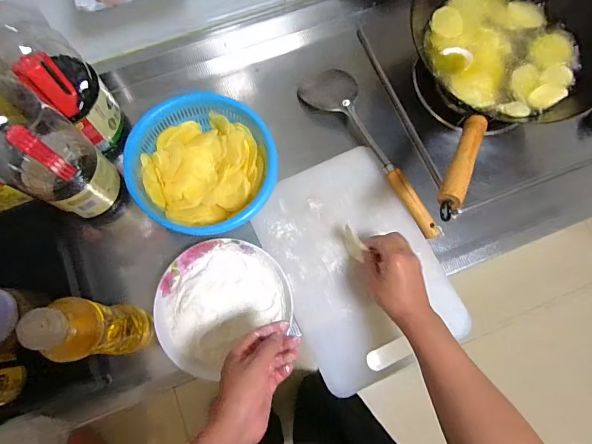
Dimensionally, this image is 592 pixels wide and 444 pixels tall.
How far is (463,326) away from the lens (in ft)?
1.945

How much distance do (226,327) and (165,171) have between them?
0.256 m

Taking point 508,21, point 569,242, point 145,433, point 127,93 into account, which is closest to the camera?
point 508,21

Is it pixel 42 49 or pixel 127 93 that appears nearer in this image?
pixel 42 49

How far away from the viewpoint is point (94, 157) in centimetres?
52.0

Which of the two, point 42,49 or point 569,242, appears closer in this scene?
point 42,49

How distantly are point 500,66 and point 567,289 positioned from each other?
1261mm

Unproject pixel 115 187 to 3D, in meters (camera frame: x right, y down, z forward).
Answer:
(-0.280, -0.054, 0.577)

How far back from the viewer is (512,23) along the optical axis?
0.644 metres

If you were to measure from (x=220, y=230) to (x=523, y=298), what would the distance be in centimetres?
151.6

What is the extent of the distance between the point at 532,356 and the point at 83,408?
5.570 feet

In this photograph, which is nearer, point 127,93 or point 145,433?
point 127,93

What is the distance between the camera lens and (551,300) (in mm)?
1572

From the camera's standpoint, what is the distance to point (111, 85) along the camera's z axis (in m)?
0.725

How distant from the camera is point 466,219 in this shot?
2.135 ft

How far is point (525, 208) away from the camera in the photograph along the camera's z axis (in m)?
1.024

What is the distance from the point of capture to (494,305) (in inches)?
65.46

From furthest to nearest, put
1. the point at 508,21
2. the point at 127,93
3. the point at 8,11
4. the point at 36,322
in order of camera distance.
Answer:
1. the point at 127,93
2. the point at 508,21
3. the point at 8,11
4. the point at 36,322

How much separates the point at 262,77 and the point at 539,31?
0.464 metres

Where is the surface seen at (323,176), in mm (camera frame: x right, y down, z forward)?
(44, -75, 636)

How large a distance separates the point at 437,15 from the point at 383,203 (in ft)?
1.060

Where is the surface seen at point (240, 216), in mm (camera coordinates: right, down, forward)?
(-82, -8, 558)

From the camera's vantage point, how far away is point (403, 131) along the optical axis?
2.227 ft
